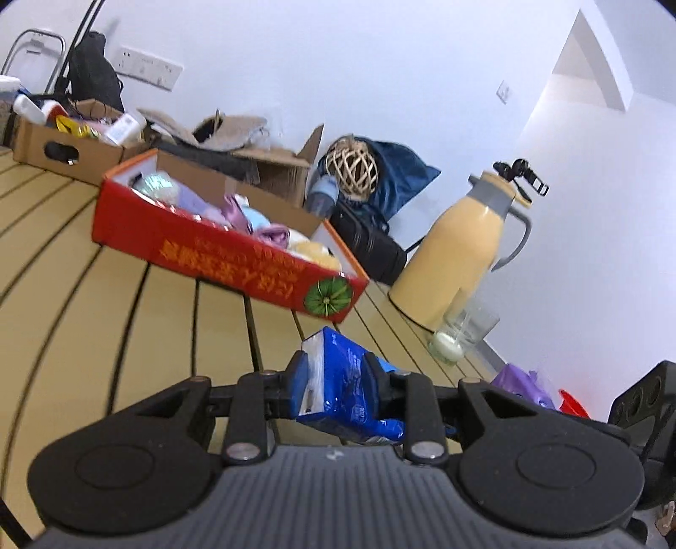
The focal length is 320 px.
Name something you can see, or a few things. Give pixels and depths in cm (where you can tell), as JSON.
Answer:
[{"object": "yellow thermos jug", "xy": [461, 258], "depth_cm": 51.8}, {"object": "glass", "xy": [461, 334]}, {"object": "red cardboard box", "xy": [237, 254], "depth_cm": 31.5}, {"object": "purple tissue pack", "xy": [524, 380], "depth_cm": 37.9}, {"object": "blue tissue pack", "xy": [338, 380], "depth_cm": 14.2}]

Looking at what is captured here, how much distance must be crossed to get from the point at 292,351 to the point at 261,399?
0.228m

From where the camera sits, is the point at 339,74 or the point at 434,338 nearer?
the point at 434,338

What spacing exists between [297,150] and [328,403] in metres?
1.018

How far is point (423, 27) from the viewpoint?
34.49 inches

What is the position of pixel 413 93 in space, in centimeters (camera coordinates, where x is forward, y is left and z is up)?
(101.9, -29.0, 71.8)

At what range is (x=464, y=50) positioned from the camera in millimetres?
963

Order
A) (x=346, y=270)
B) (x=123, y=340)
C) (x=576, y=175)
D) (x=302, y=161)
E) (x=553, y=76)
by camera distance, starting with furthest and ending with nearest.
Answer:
(x=553, y=76) > (x=576, y=175) > (x=302, y=161) > (x=346, y=270) > (x=123, y=340)

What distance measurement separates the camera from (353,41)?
85.4 centimetres

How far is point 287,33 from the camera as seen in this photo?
2.565ft

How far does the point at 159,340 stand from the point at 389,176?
34.53 inches

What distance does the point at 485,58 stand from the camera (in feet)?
3.287

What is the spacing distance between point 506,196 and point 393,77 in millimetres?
764

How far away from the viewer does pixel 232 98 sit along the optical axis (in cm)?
84.8

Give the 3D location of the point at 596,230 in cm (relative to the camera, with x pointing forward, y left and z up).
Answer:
(138.9, -154.2, 31.0)

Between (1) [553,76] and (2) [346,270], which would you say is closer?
(2) [346,270]

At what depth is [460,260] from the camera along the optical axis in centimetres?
51.9

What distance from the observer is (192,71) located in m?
0.754
